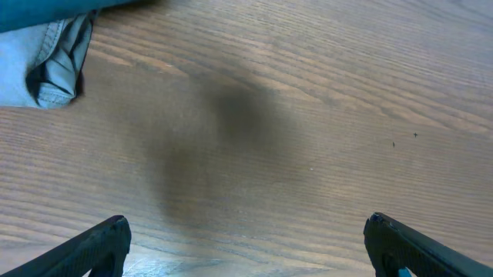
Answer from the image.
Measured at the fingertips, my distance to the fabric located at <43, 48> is 239 mm.
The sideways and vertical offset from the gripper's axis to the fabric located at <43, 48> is 176 mm to the left and 48 mm up.
